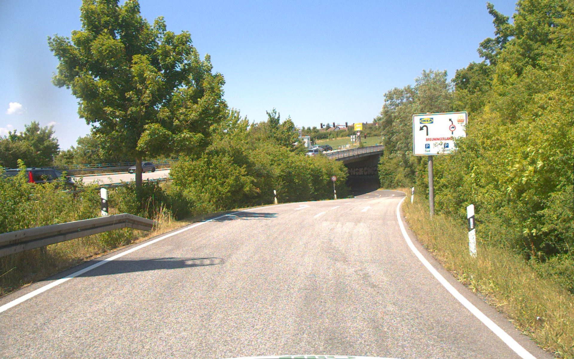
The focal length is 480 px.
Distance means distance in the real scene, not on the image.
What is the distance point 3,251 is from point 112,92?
365 inches

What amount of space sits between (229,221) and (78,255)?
6.69 m

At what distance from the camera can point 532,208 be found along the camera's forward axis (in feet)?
29.6

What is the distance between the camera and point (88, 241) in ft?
30.9

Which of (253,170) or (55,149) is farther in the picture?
(55,149)

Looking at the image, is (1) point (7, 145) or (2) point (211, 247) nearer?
(2) point (211, 247)

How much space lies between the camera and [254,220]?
16.0m

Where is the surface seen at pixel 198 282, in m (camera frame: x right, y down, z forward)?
(-1.31, 1.42, 6.79)

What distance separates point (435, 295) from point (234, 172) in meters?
20.1

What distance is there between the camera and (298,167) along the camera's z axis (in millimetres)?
40426

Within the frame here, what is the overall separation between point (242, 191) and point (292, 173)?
11.8m

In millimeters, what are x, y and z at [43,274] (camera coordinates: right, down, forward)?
(-3706, 1399, 7218)

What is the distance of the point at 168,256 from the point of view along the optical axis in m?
8.77

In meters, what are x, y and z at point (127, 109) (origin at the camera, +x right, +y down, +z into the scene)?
(-5.85, -2.30, 17.21)

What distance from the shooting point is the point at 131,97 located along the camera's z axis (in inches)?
617

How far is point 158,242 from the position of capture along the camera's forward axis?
10.4 metres

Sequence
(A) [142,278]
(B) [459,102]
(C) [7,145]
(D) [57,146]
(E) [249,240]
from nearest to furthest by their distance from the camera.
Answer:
(A) [142,278]
(E) [249,240]
(B) [459,102]
(C) [7,145]
(D) [57,146]

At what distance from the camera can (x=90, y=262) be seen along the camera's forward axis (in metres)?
7.99

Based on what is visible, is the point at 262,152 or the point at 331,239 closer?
the point at 331,239

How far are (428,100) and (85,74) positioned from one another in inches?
1479

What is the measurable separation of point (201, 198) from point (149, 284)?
1650 centimetres

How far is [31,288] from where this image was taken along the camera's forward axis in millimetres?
6247

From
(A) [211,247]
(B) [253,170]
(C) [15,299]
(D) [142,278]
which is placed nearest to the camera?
(C) [15,299]
